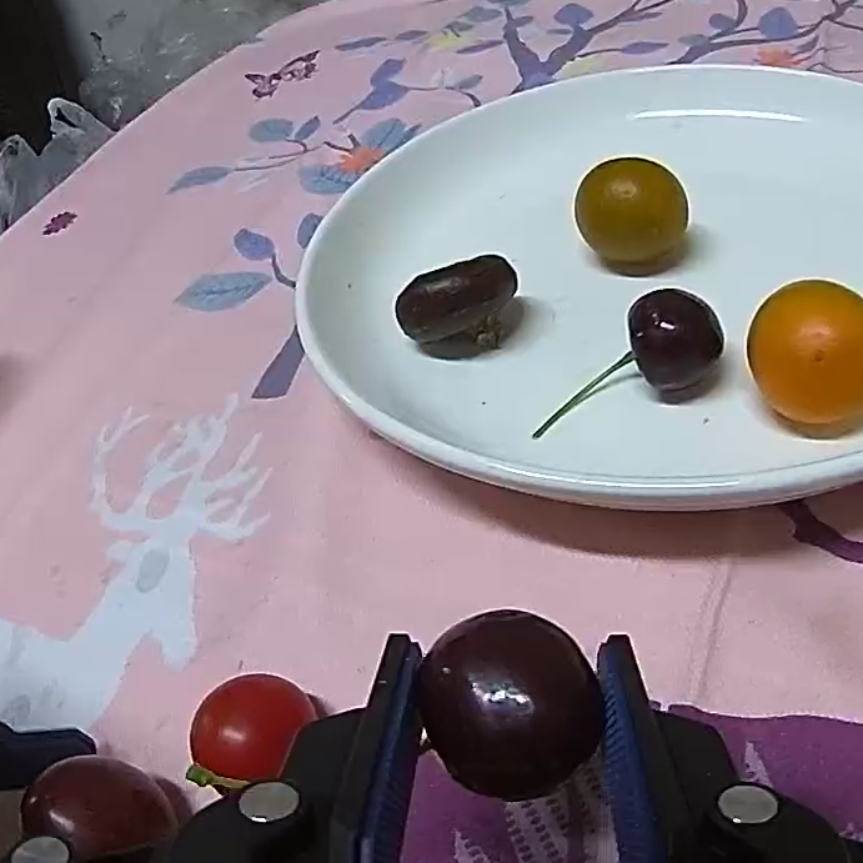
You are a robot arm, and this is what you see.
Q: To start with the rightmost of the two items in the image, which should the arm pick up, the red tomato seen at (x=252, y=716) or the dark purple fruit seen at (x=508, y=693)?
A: The dark purple fruit.
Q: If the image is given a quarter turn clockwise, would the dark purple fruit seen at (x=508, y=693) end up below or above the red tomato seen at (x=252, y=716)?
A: Below.
